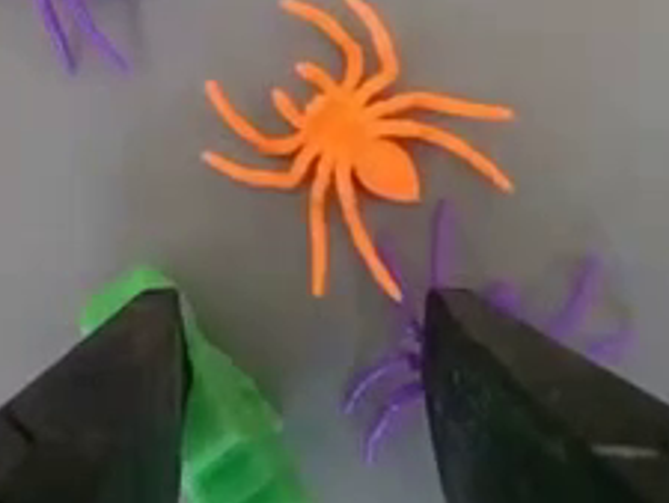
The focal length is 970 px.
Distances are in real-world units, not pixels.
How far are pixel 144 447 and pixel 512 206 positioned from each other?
5.8 centimetres

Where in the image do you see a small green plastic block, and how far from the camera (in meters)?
(218, 433), 0.110 meters

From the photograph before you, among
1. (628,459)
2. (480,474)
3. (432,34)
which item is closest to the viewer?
(628,459)

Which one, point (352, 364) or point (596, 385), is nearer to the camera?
point (596, 385)

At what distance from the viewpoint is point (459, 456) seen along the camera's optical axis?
0.098m

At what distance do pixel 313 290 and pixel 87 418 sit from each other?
49mm

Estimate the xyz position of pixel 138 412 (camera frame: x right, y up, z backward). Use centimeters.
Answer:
(-1.6, -1.3, -7.6)

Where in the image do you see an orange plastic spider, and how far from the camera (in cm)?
(346, 141), 11.4 cm

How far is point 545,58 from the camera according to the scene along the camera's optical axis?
0.376 feet

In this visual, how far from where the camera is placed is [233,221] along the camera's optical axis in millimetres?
118

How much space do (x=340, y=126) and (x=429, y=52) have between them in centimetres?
1.4

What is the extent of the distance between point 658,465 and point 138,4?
7.7 cm

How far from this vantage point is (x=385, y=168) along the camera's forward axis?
11.5 cm

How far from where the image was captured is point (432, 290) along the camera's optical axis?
0.115m

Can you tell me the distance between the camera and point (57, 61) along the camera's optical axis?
0.380 feet

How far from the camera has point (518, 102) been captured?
4.54 inches

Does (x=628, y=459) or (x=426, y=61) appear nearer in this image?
(x=628, y=459)

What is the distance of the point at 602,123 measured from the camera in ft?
0.378

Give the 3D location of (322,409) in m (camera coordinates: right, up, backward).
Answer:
(-0.002, -0.019, -0.120)
